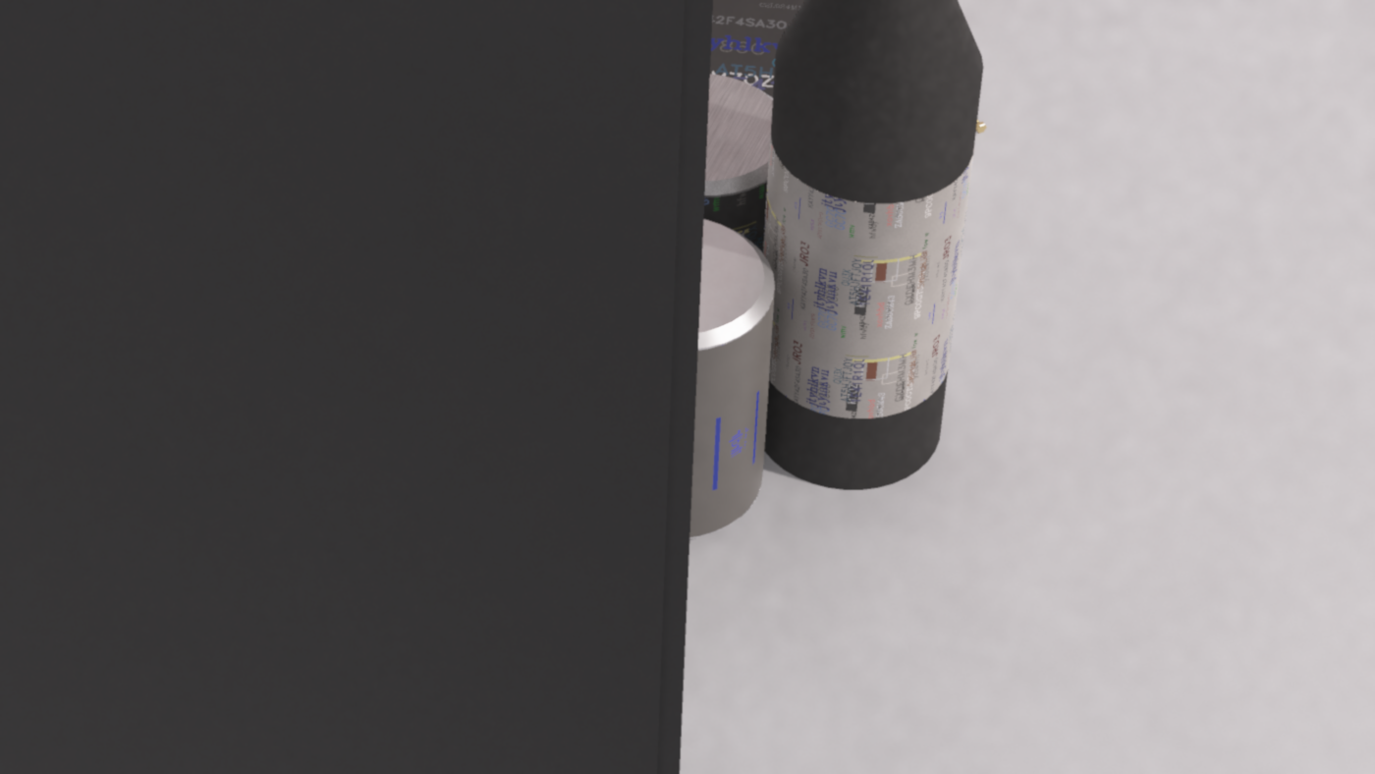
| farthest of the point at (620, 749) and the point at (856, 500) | the point at (856, 500) |
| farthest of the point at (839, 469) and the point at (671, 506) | the point at (839, 469) |
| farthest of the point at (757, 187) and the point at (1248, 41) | the point at (1248, 41) |
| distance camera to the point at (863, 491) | 129 cm |
